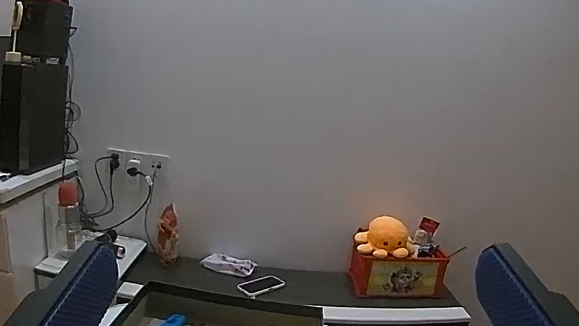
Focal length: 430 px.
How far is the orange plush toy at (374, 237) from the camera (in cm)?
149.3
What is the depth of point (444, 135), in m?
1.59
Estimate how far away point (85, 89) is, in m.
1.52
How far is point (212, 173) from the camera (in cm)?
156.0
